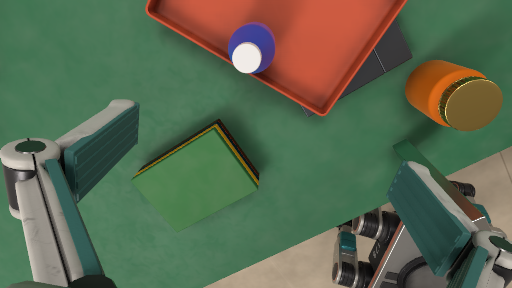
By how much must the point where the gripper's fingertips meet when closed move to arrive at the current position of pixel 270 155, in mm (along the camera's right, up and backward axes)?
(19, -17, -389)

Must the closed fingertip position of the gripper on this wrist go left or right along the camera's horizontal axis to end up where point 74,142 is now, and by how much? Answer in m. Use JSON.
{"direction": "left", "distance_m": 0.077}

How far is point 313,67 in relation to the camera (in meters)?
0.474

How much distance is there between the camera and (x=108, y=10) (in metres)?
0.478

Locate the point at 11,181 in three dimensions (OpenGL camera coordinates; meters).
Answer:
(-0.081, -0.012, -0.103)

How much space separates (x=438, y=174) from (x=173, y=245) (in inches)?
20.25

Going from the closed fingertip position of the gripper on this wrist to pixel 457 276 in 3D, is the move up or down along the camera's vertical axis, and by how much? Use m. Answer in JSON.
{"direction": "down", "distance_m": 0.042}

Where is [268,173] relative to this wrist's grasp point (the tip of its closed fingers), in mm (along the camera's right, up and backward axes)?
(16, -51, -404)

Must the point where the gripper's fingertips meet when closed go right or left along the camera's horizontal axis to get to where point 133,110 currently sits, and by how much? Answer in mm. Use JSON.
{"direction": "left", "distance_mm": 69}

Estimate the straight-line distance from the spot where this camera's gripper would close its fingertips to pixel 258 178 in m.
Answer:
0.389

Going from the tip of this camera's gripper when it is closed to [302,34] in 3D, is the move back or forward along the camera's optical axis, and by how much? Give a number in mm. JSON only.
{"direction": "forward", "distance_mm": 284}

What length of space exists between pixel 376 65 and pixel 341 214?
289 millimetres

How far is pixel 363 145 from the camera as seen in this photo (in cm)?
54.4

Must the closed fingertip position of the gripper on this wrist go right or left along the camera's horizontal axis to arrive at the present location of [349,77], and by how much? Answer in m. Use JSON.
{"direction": "right", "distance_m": 0.128}

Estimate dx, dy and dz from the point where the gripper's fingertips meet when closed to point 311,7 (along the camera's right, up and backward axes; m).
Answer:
(0.072, 0.198, -0.269)

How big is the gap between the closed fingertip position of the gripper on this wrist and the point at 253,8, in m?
0.338

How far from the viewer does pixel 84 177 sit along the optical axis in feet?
0.398

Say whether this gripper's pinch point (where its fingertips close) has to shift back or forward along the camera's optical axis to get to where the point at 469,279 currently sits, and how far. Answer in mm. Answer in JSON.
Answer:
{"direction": "back", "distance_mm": 76}

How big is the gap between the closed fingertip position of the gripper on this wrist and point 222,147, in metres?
0.332

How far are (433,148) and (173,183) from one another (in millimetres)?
454
